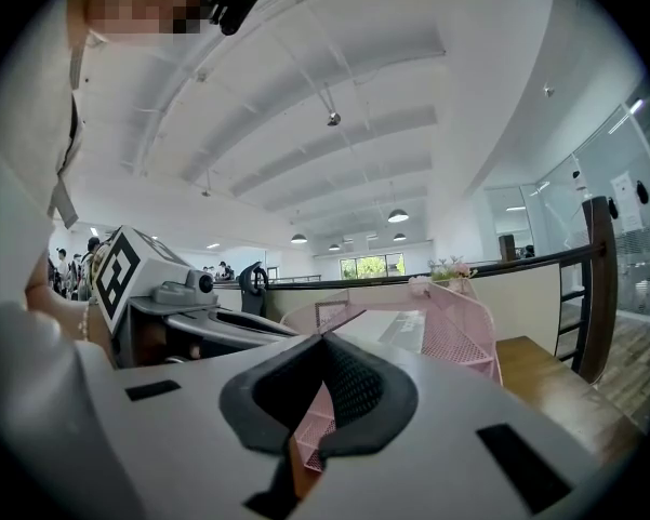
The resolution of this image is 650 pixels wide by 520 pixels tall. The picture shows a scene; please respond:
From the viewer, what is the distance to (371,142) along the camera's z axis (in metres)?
2.86

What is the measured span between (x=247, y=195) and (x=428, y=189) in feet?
18.41

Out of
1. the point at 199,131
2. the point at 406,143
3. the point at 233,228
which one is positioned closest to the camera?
the point at 199,131

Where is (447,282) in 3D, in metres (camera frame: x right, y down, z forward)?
(0.346, 0.068, 0.399)

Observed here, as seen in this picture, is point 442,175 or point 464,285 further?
point 442,175

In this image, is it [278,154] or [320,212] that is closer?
[278,154]

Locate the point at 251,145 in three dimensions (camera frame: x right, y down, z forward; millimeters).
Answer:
(-1524, -2349, 2746)

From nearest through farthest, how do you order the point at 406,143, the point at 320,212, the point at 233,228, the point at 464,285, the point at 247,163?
the point at 464,285 → the point at 406,143 → the point at 247,163 → the point at 233,228 → the point at 320,212

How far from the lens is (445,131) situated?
2.01 meters

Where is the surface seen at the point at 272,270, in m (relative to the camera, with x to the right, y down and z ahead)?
(-1.994, 0.417, 5.975)

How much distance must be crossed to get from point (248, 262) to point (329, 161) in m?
4.36

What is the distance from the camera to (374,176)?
3998 mm

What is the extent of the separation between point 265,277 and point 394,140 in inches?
144.32

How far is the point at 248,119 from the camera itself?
79.63 inches

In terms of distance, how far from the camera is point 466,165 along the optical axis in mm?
1778

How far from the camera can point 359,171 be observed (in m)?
3.82

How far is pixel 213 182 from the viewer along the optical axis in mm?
3568

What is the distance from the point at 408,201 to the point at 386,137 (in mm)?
2737

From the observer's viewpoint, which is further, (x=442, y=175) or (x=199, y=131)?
(x=442, y=175)

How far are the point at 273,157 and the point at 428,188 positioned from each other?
450.7cm

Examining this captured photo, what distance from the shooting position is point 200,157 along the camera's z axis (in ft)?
8.44

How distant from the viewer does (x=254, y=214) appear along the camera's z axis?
528.4cm

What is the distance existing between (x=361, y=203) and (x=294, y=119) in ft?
11.58
